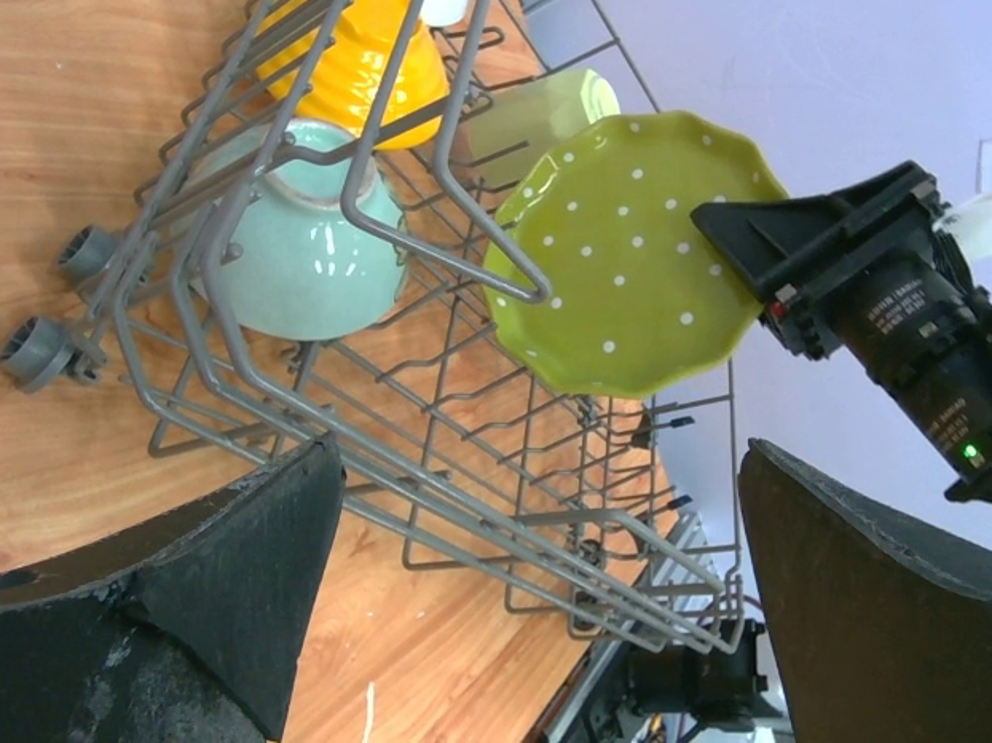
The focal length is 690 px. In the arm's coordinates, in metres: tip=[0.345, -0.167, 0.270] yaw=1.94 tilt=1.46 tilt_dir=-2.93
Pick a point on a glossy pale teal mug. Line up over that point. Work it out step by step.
Glossy pale teal mug: at (311, 273)
Where the gripper would land: (24, 577)
Offset right in the image ≈ 0.035 m
Offset up in the image ≈ 0.130 m
Image right, in the arm's axes = (cos(yaw), sin(yaw)) = (cos(1.94), sin(1.94)) = (-0.361, 0.933)
Image up, in the arm's axes = (-sin(yaw), cos(yaw)) = (-0.933, -0.361)
Move = offset right · image right + offset up · image up = 0.035 · (-0.361, 0.933) + 0.130 · (-0.933, -0.361) = (-0.134, -0.014) m
New position = tip + move = (0.345, -0.167) + (-0.134, -0.014) = (0.211, -0.181) m
Length of the move = √((-0.134)² + (-0.014)²) = 0.135 m
Lined up already (within 0.02 m)? 0.135 ≥ 0.02, so no
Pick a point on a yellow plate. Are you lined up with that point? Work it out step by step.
Yellow plate: at (649, 313)
Where the gripper would land: (24, 577)
Offset right in the image ≈ 0.209 m
Offset up in the image ≈ 0.170 m
Image right, in the arm's axes = (cos(yaw), sin(yaw)) = (cos(1.94), sin(1.94)) = (-0.361, 0.933)
Image up, in the arm's axes = (-sin(yaw), cos(yaw)) = (-0.933, -0.361)
Move = offset right · image right + offset up · image up = 0.209 · (-0.361, 0.933) + 0.170 · (-0.933, -0.361) = (-0.234, 0.134) m
New position = tip + move = (0.345, -0.167) + (-0.234, 0.134) = (0.111, -0.033) m
Length of the move = √((-0.234)² + 0.134²) = 0.270 m
Lined up (within 0.02 m)? 0.270 ≥ 0.02, so no
